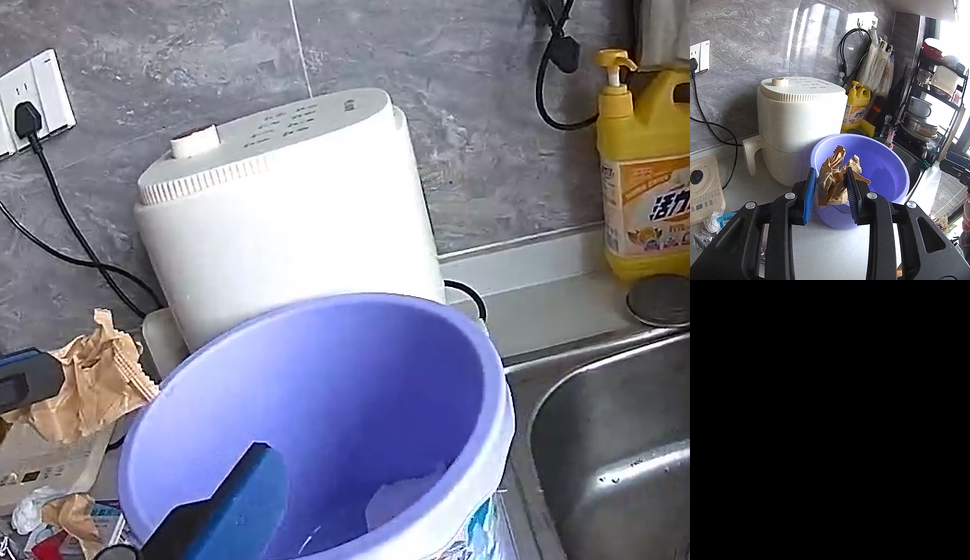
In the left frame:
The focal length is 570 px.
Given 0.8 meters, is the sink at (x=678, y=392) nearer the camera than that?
yes
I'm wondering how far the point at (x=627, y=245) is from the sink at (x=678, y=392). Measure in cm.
My estimate is 15.7 centimeters.
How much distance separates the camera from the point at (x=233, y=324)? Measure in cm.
Approximately 36.8 centimeters.
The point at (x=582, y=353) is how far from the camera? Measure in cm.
It's roughly 47.4 centimeters from the lens.
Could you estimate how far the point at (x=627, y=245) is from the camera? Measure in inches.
It's roughly 20.1 inches from the lens.
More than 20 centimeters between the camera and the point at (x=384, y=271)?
yes
